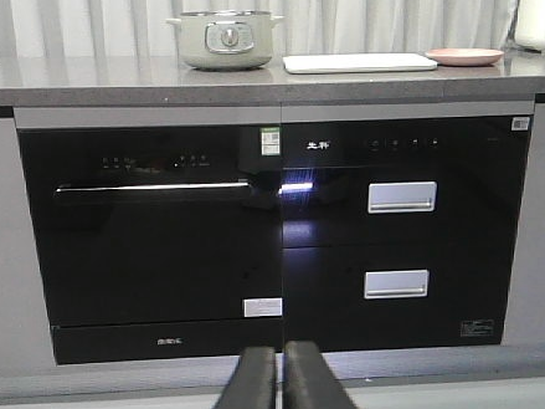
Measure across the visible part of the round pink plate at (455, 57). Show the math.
Actual size ≈ 17.9 cm
Endpoints: (427, 57), (500, 57)
Apparent size = 500 − 427 = 73 px
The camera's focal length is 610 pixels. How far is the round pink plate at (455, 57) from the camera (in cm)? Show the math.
Distance from the camera = focal length × actual size ÷ apparent size = 610 × 17.9 ÷ 73 = 149.6 cm
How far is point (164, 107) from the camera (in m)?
1.37
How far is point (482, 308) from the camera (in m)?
1.63
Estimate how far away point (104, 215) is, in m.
1.45
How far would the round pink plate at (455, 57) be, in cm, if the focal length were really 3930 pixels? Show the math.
Distance from the camera = focal length × actual size ÷ apparent size = 3930 × 17.9 ÷ 73 = 963.7 cm
